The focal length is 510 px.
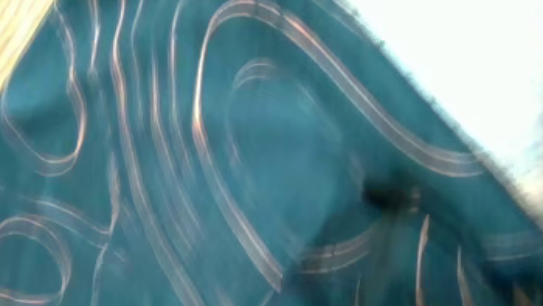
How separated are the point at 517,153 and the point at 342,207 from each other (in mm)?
49

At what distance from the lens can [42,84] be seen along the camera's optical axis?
19.5 cm

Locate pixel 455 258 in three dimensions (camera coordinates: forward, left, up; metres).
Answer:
(0.142, -0.050, -0.029)

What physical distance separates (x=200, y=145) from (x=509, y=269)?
9.8cm

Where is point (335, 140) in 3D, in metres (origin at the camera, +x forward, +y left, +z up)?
(0.150, -0.018, 0.004)

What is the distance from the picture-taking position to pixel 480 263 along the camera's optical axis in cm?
14.0

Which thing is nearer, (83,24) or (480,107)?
(480,107)

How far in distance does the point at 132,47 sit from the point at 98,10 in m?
0.02

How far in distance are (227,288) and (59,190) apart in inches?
3.28

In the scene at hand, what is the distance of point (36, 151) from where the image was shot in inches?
8.00

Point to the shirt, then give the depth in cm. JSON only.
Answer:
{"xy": [204, 171], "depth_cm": 17.1}

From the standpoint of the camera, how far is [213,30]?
0.16 metres

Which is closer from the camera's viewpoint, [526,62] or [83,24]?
[526,62]

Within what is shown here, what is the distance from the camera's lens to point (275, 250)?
0.16m

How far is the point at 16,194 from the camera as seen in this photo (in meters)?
0.21

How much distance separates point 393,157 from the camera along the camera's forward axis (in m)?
0.14

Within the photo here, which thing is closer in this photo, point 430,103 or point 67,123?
point 430,103

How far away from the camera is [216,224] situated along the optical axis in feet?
0.56
